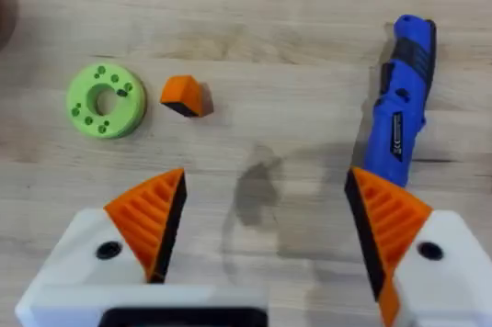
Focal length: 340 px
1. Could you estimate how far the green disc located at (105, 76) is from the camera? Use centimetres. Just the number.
39.0
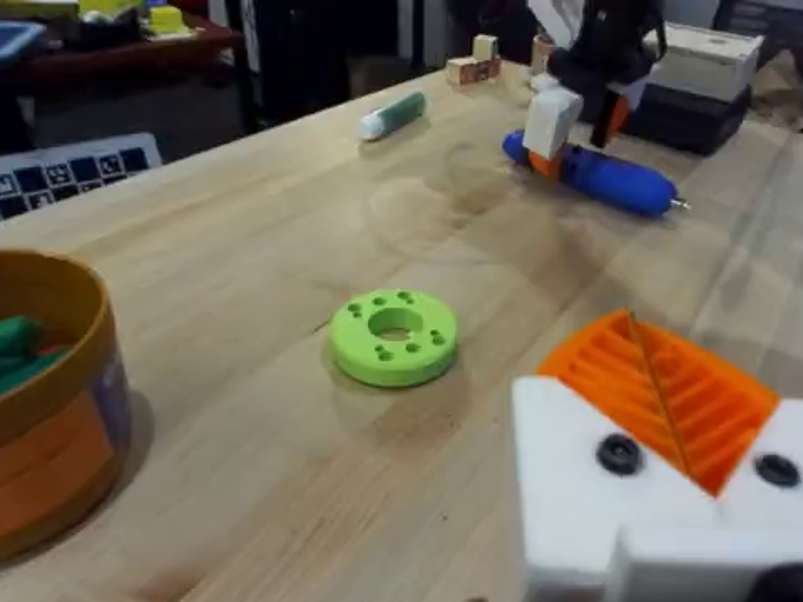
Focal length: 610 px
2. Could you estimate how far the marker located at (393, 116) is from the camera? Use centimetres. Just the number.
75.1
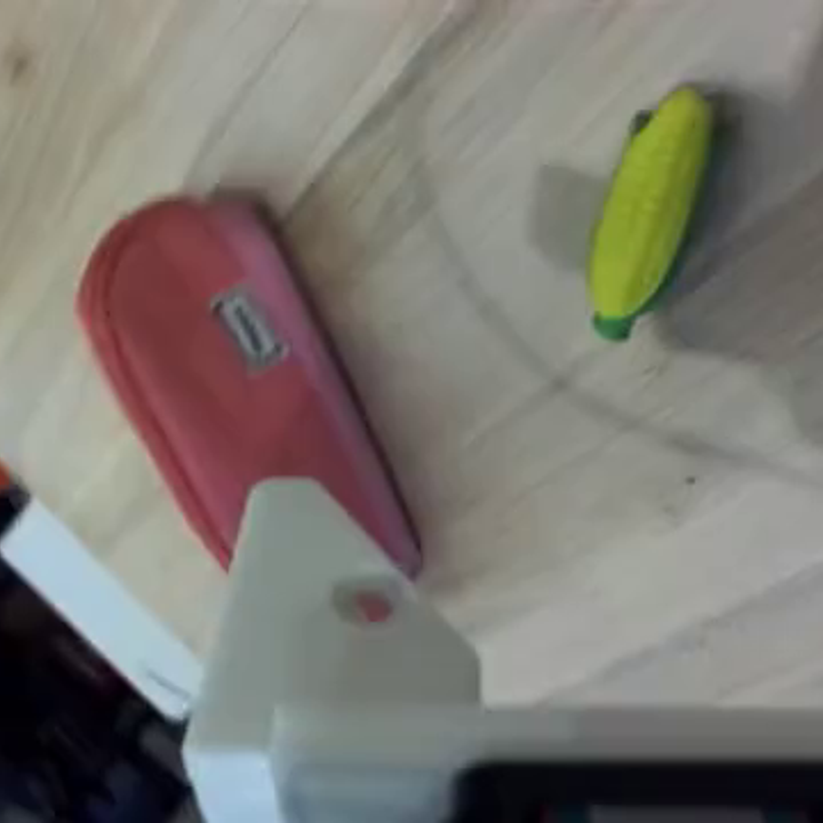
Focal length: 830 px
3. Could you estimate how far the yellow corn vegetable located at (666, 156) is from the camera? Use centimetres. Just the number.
28.6
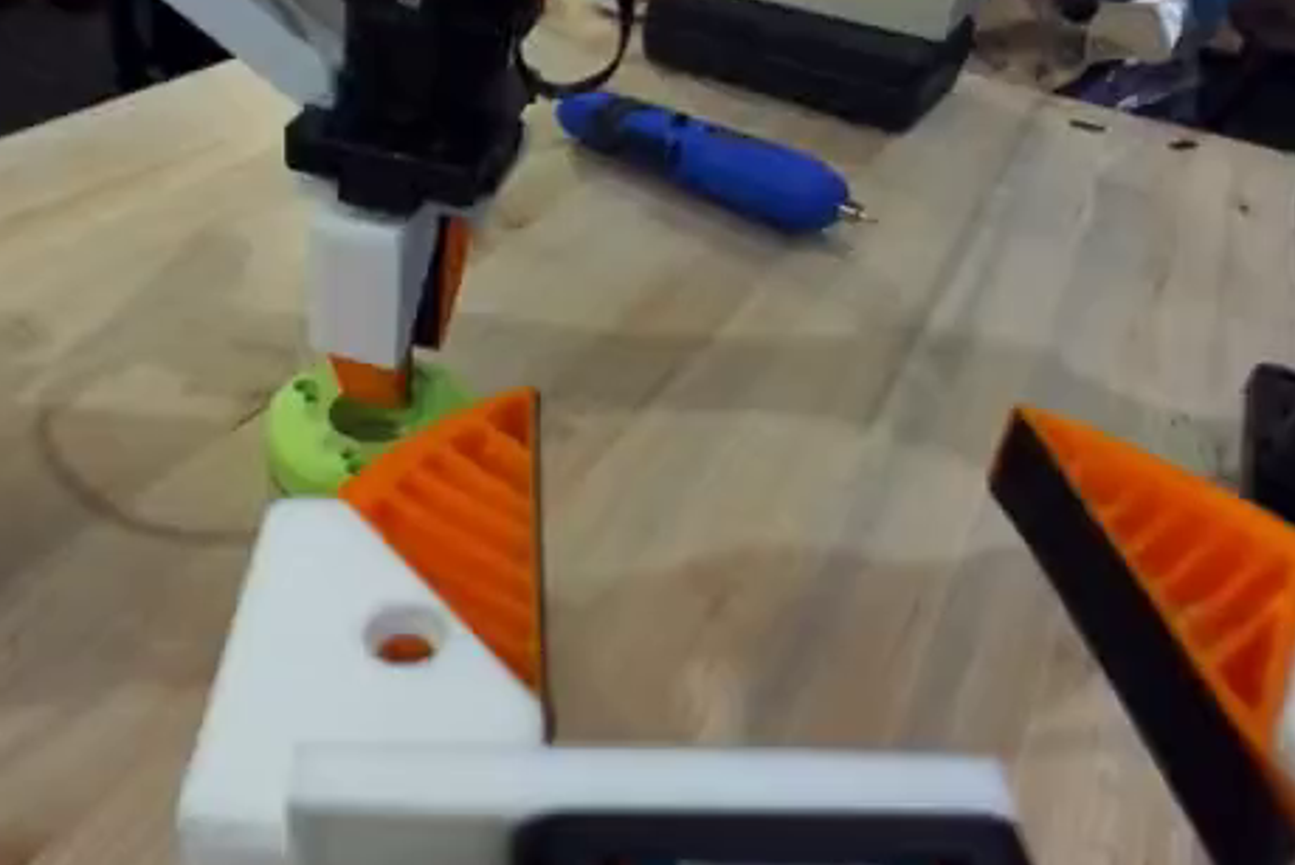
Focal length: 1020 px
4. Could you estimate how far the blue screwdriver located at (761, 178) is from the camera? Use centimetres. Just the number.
61.2
